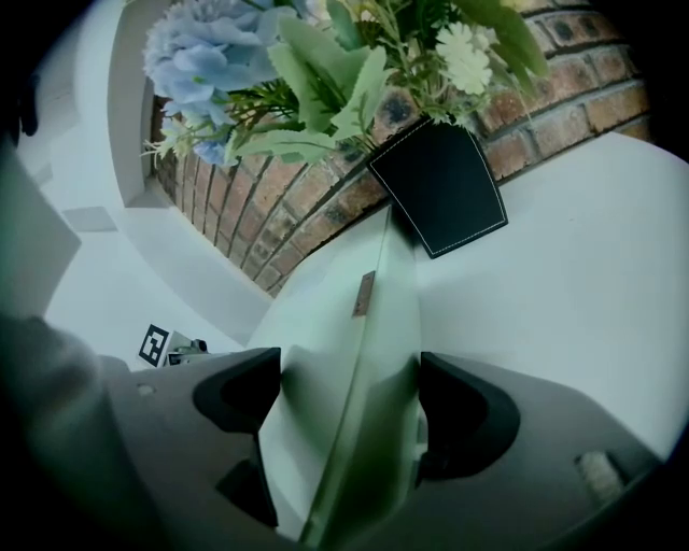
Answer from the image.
What's the distance between the surface at [292, 242] and the surface at [392, 150]? Use mm. A rough figure will do.
about 273 mm
I need to know if the surface at [292, 132] is closer than 30 mm to the camera. (yes/no)
no
The surface at [369, 326] from the surface at [275, 357], distance? Use mm. A rough figure will do.
about 52 mm
What's the range from the camera to the surface at [250, 272]? Use mm. A rough figure will do.
about 476 mm
How far off is the surface at [275, 357] from whoever took this picture? Use mm. A rough figure will do.
about 75 mm
Where along the depth axis is the surface at [292, 242], counting from the camera? Use mm. A rough figure will do.
about 330 mm
Depth check: which is nearer the camera, the surface at [252, 320] or the surface at [392, 150]?
the surface at [392, 150]
how far the surface at [292, 132] from the surface at [252, 320]
Use mm. A rough figure will do.
about 543 mm
